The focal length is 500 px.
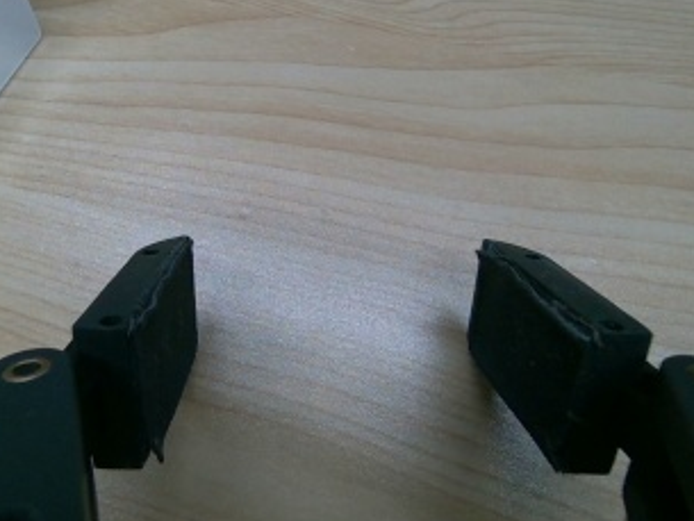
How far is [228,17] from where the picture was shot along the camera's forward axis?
6.13 inches

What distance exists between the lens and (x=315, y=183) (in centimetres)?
12.6

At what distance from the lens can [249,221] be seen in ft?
0.389

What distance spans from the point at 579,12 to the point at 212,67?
0.121 meters

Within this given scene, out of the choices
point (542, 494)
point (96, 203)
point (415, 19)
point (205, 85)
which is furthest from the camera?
point (415, 19)

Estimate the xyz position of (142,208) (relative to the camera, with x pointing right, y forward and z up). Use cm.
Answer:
(-5.1, 11.7, 1.3)

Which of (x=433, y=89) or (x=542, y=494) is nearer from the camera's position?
(x=542, y=494)

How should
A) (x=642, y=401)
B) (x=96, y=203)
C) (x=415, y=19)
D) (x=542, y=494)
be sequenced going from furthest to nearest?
(x=415, y=19) → (x=96, y=203) → (x=542, y=494) → (x=642, y=401)

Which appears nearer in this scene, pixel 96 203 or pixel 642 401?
pixel 642 401

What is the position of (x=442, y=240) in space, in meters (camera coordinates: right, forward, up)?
(0.022, 0.121, 0.005)

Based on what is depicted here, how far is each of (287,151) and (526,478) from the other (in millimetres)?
92

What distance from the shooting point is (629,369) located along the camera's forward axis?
0.067 meters

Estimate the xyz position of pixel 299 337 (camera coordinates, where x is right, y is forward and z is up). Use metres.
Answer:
(-0.011, 0.106, -0.017)

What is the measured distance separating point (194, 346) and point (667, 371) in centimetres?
7.7

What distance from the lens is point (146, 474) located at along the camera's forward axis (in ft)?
0.292

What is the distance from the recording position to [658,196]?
13.4 cm

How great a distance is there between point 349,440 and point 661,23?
166 millimetres

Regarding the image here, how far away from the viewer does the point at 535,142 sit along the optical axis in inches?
5.50

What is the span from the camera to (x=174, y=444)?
9.2cm

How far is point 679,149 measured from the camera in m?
0.143

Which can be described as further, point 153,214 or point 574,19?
point 574,19

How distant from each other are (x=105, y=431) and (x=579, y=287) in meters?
0.071
